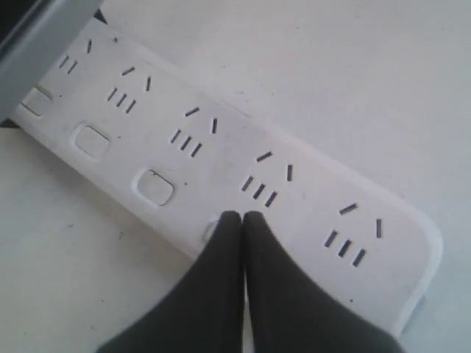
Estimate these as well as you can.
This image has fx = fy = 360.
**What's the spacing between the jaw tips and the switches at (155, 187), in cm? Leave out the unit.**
6.0

